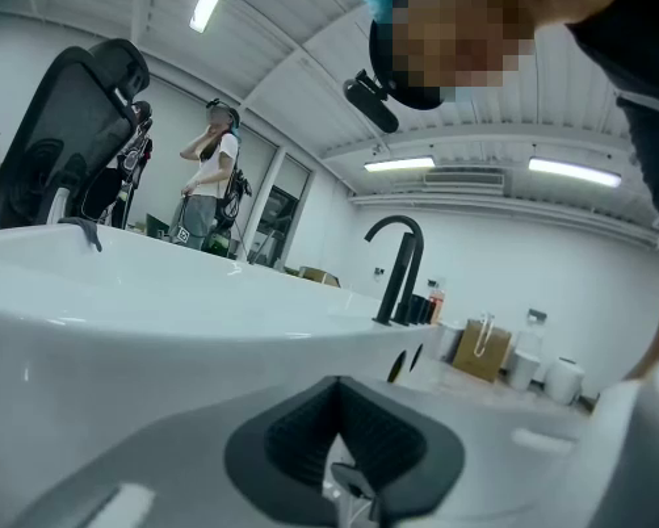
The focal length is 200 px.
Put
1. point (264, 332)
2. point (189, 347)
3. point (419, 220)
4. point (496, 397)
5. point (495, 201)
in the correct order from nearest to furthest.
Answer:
point (189, 347), point (264, 332), point (496, 397), point (495, 201), point (419, 220)

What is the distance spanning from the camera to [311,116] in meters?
2.627

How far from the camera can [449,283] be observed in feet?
9.823

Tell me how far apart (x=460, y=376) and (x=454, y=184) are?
2666 mm

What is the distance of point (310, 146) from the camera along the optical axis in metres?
3.260

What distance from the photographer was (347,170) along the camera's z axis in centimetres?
381.2

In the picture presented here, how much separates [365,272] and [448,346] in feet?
7.328

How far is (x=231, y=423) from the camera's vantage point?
126 mm

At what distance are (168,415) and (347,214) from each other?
4578 millimetres

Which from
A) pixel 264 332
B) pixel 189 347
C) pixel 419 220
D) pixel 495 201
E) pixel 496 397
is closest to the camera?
pixel 189 347

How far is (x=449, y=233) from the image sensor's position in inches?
125.54

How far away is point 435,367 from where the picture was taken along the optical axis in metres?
1.873

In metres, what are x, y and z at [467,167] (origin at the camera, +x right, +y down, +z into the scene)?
(2.027, -1.457, 2.433)

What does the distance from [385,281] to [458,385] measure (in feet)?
7.953

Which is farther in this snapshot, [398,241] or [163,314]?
[398,241]

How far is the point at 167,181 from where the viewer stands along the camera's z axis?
7.169ft

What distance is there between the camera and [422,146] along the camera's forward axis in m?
2.531

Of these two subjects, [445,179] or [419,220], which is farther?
[419,220]

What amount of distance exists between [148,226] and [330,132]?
2852 millimetres

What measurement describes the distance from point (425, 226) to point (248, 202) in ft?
10.425

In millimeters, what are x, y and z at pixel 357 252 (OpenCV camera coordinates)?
(622, -250, 4323)

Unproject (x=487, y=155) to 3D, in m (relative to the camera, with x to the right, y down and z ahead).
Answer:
(2.142, -1.519, 2.106)
